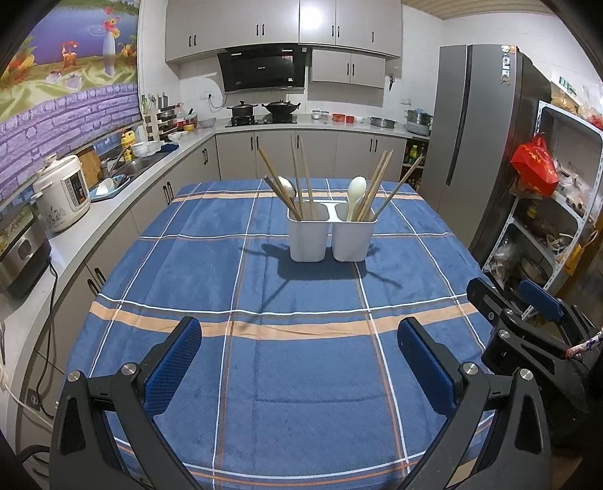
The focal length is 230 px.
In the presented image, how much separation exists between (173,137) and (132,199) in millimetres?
1186

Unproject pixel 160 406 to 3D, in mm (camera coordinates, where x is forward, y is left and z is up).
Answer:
(64, 56, -62)

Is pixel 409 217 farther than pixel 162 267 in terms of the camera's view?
Yes

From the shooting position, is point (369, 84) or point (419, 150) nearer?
point (369, 84)

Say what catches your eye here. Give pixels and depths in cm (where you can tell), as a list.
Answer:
- cream spoon [356,189]: 41.4 cm
- counter [94,224]
- rice cooker [64,196]
- white two-compartment utensil holder [309,240]: 39.5 cm
- metal spoon [286,187]: 41.2 cm
- blue checked tablecloth [302,358]: 28.5 cm

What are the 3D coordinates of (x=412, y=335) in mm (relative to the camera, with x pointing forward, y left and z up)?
(93, -52, -39)

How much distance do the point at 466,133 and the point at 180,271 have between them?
187.5 cm

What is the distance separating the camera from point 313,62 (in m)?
1.74

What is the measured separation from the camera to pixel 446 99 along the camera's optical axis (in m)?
1.30

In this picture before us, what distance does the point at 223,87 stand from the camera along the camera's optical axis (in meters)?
2.04

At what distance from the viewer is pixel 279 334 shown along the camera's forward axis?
0.31 m

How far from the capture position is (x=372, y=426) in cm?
20.8

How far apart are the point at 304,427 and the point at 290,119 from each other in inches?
98.05

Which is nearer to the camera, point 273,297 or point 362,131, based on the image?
point 273,297

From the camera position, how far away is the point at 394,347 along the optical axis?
0.29 metres

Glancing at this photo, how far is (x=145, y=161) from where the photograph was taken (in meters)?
1.20

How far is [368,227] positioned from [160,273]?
0.40 m

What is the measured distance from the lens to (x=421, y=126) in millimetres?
2036
